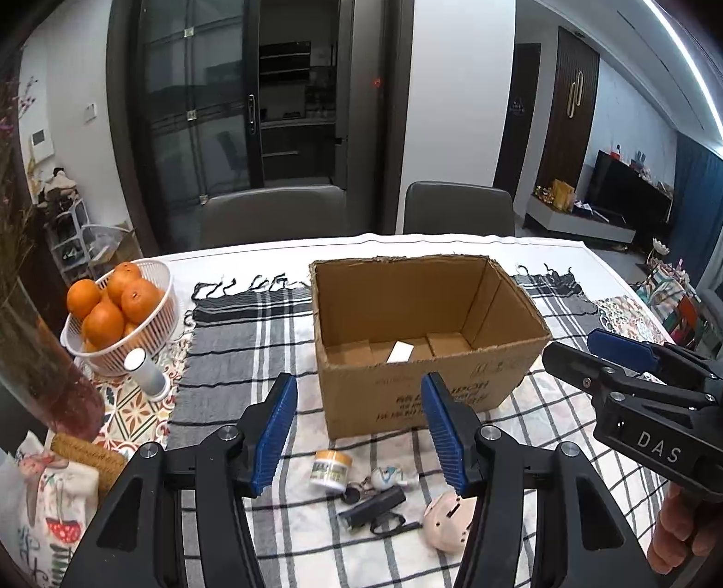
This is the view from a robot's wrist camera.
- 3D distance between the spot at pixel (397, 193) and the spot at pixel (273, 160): 215cm
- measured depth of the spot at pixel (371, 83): 124cm
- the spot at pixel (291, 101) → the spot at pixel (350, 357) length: 350cm
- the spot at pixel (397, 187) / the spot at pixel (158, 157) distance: 136cm
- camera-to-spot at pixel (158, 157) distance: 115cm
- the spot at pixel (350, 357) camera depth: 38cm
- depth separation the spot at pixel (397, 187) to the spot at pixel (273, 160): 148cm
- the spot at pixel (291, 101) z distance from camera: 277cm
